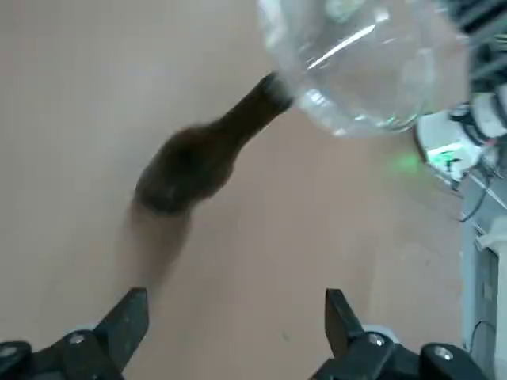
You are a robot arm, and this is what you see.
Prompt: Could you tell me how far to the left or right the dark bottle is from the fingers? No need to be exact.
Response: 2 inches left

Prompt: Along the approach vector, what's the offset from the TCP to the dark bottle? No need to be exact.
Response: 7 inches

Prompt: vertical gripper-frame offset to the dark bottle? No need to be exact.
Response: 2 inches up

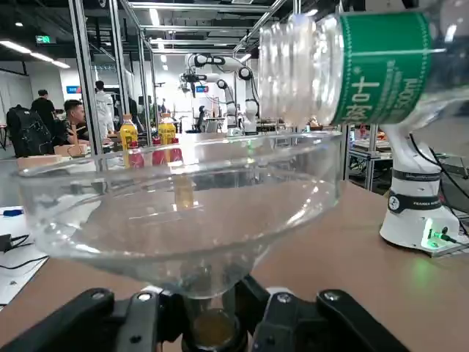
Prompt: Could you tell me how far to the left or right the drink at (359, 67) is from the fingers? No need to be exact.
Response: 3 inches right

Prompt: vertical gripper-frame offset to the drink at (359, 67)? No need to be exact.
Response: 4 inches up

